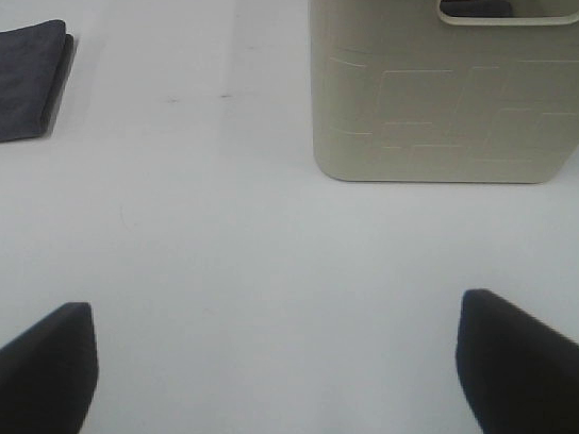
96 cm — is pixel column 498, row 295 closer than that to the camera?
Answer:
yes
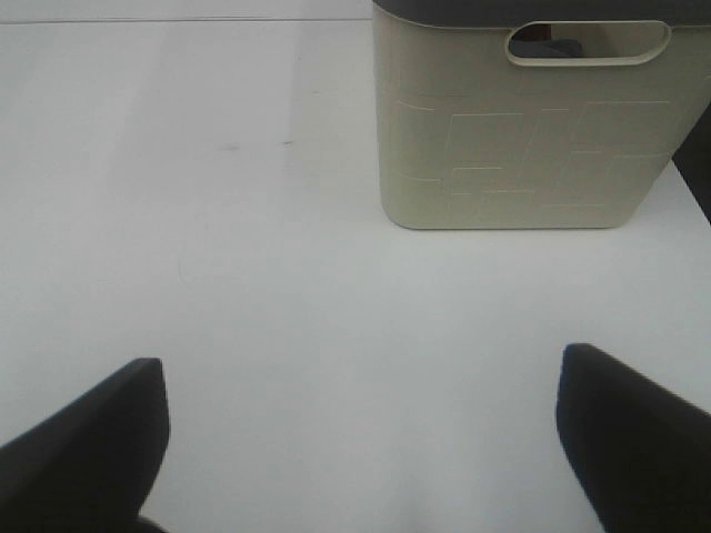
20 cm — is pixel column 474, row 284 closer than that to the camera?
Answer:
no
